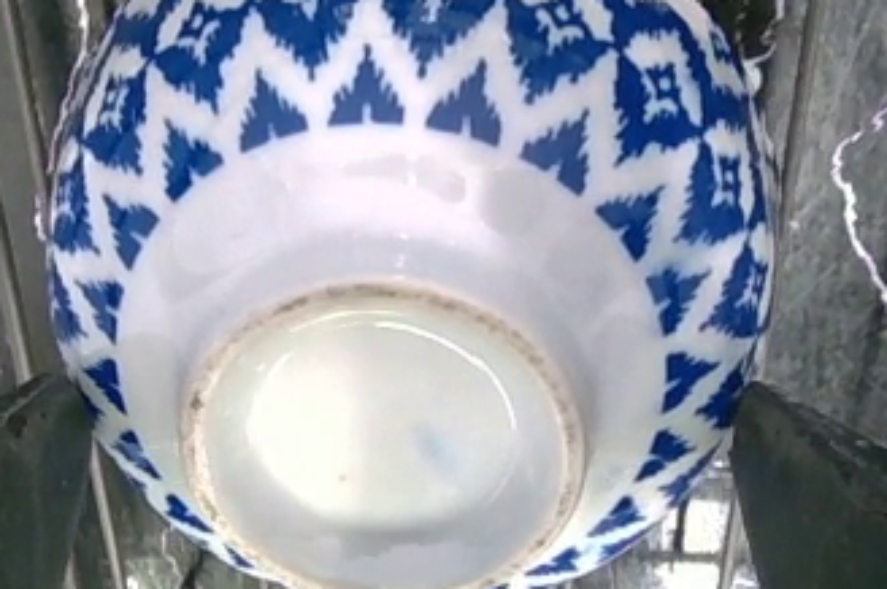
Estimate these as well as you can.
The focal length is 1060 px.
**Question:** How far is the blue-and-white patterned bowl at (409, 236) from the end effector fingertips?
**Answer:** It measures 4.0 centimetres.

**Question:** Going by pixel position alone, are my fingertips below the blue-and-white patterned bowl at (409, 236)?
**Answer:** Yes.

